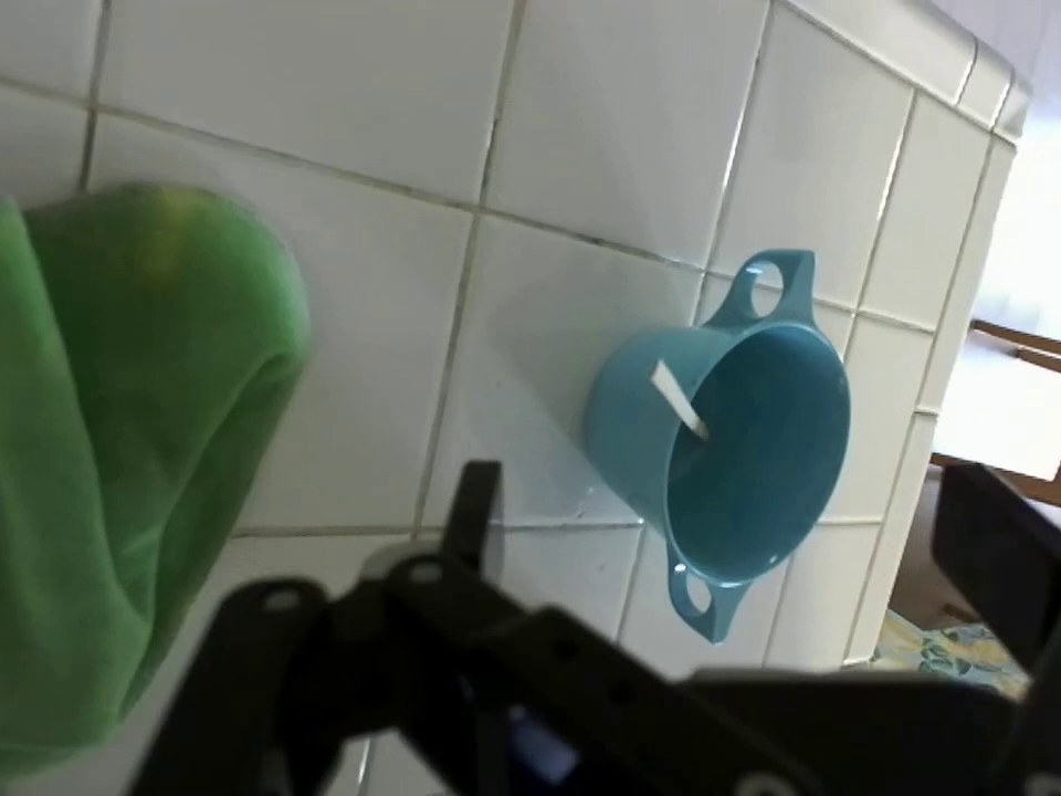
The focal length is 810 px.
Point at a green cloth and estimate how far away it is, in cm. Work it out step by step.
Position in the image: (83, 327)
Opposite edges: (84, 197), (84, 746)
Apparent span = 746 - 197 = 549 px
True span: about 13.4 cm
Distance from the camera = focal length * true span / apparent span = 810 * 13.4 / 549 = 19.8 cm
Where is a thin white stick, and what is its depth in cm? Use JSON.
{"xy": [662, 377], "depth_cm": 28.1}
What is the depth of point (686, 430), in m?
0.342
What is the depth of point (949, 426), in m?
2.422
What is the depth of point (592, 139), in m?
0.287
